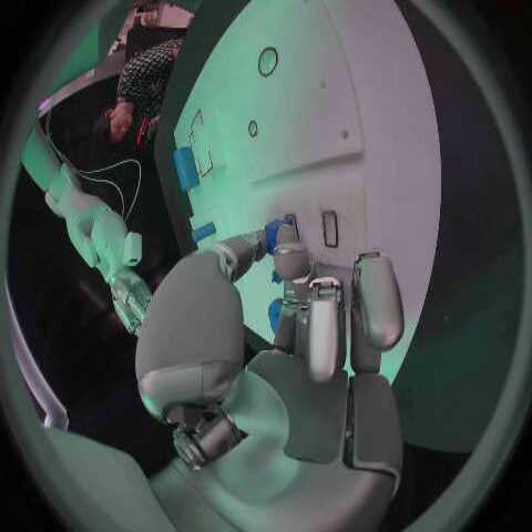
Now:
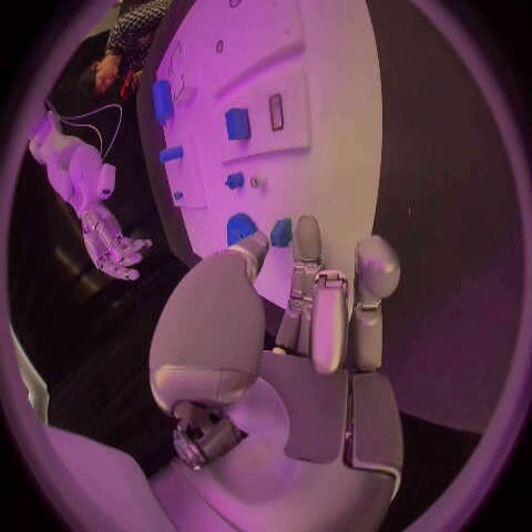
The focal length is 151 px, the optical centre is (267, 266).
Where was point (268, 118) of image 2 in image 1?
[321, 232]
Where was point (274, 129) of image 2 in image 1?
[327, 244]
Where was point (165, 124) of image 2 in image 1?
[190, 191]
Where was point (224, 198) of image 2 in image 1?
[265, 282]
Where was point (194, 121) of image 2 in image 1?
[226, 201]
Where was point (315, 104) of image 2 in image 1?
[372, 227]
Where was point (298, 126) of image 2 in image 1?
[354, 249]
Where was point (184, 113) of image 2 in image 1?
[212, 188]
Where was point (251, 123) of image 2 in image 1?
[299, 231]
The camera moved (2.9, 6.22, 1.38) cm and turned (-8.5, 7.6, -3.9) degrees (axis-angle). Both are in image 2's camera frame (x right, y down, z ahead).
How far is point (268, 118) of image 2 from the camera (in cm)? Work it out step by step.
In image 1: (321, 232)
Lens distortion: small
With the camera's turn undone = (321, 232) rotated by (8.5, -7.6, 3.9) degrees = (304, 212)
Shift in y = 212 - 118 = 94 px
Pixels from centre = 212 - 266 = -54 px
Depth = (focal length * move down - pixels from centre * move ahead) / shift = (151 * 6.22 - (-54) * 1.38) / 94 = (939.22 - (-74.52)) / 94 = 1013.74 / 94 = 10.8 cm
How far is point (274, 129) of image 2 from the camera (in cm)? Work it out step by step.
In image 1: (327, 244)
Lens distortion: too large to triangulate
Depth ~ 10.5 cm
